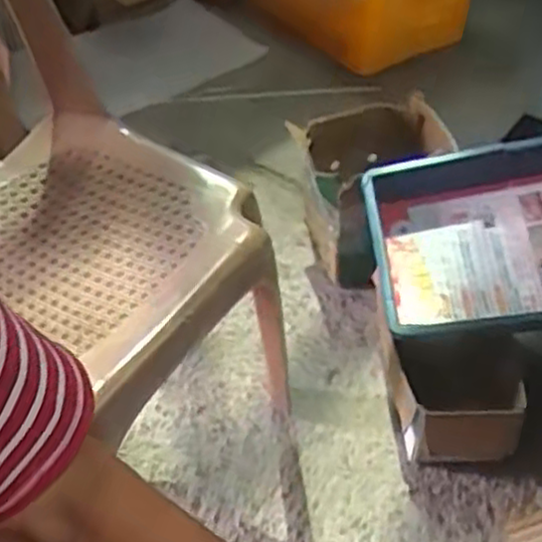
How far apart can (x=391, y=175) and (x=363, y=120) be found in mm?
233

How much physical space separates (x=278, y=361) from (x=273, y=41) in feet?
3.28

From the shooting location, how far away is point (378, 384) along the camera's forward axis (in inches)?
44.57

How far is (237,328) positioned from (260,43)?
0.79 metres

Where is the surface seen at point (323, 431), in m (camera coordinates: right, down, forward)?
(0.078, 0.235, 1.078)

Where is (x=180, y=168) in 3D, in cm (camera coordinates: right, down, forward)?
(-9.9, -11.2, 83.5)

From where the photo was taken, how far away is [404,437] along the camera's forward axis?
3.329 ft

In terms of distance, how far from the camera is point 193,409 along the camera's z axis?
3.615 feet

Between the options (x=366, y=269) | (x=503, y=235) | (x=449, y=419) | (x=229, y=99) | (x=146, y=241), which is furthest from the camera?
(x=229, y=99)

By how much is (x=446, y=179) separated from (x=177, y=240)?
49.9cm

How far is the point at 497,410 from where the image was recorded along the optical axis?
3.040 ft

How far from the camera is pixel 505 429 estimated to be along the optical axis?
3.066 feet

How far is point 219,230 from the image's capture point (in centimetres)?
77.7

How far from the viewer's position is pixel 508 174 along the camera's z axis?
108.4 cm

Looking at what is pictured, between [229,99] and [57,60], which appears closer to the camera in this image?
[57,60]

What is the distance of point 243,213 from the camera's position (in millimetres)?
814

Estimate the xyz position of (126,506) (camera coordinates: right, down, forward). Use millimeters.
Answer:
(-61, 100, 313)

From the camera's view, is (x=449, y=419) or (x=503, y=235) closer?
(x=449, y=419)

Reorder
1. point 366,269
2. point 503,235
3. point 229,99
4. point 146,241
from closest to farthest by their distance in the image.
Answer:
point 146,241 < point 503,235 < point 366,269 < point 229,99

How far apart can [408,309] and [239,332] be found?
0.28 meters

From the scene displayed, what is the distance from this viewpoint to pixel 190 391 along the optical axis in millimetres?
1123

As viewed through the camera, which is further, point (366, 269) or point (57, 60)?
point (366, 269)

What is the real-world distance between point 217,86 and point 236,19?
168 millimetres
